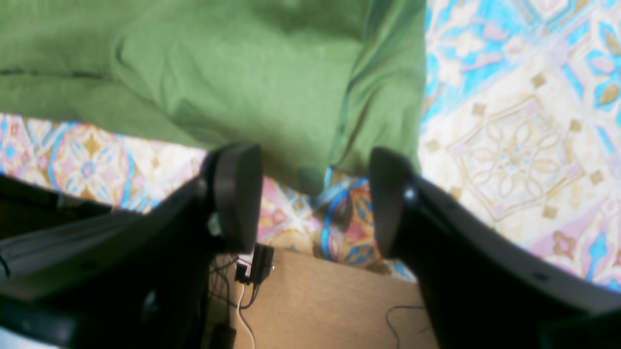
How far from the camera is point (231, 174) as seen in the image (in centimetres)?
8.4

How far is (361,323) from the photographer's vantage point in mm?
990

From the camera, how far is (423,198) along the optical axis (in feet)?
0.260

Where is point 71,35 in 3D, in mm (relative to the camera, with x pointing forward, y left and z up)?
(203, 185, 108)

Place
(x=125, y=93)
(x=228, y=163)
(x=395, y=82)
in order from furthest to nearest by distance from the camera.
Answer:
(x=125, y=93) > (x=395, y=82) > (x=228, y=163)

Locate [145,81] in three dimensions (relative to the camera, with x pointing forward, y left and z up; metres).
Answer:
(0.175, 0.110, 0.063)

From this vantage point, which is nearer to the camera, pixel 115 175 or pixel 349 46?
pixel 349 46

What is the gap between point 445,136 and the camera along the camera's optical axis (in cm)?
16.9

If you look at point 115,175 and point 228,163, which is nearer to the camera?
point 228,163

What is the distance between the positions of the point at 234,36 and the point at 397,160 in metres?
0.131

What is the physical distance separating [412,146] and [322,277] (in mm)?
933

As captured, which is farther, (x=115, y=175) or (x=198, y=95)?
(x=115, y=175)

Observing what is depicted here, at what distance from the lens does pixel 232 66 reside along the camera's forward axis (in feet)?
0.532

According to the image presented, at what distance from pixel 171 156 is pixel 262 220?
0.293 ft

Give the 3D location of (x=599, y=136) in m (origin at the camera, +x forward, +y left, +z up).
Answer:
(0.152, -0.169, 0.022)

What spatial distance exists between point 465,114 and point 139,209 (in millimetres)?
252

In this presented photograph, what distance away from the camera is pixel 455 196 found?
0.562 feet

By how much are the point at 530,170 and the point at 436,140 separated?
5.8 cm

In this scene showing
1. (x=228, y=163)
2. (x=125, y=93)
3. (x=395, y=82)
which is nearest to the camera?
(x=228, y=163)

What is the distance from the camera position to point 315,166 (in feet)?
0.563

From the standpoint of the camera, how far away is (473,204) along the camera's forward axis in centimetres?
17.0

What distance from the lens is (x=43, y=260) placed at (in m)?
0.283

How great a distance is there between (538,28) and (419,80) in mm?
77
